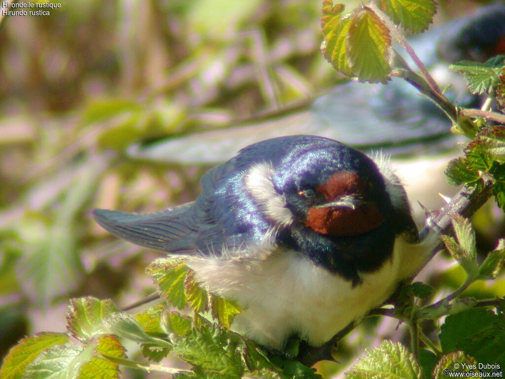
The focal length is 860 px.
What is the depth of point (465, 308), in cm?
20.6
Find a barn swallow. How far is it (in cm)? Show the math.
Pixel: (291, 236)
Edge pixels: (99, 223), (424, 244)
Apparent span = sqrt((424 - 99)**2 + (244 - 223)**2) = 326 px
True span ~ 9.5 cm
Distance = focal length * true span / apparent span = 860 * 9.5 / 326 = 25.1 cm
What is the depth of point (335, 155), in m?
0.246
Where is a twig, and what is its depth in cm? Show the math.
Pixel: (406, 47)
Edge pixels: (372, 3), (442, 96)
Apparent span = sqrt((442 - 372)**2 + (96 - 3)**2) = 116 px
True span ~ 2.8 cm
Distance = focal length * true span / apparent span = 860 * 2.8 / 116 = 20.8 cm
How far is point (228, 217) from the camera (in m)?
0.273
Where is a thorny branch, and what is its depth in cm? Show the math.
Pixel: (432, 225)
Edge pixels: (307, 364), (490, 180)
Apparent span = sqrt((490 - 307)**2 + (364 - 180)**2) = 260 px
True span ~ 6.9 cm
Distance = focal length * true span / apparent span = 860 * 6.9 / 260 = 22.8 cm
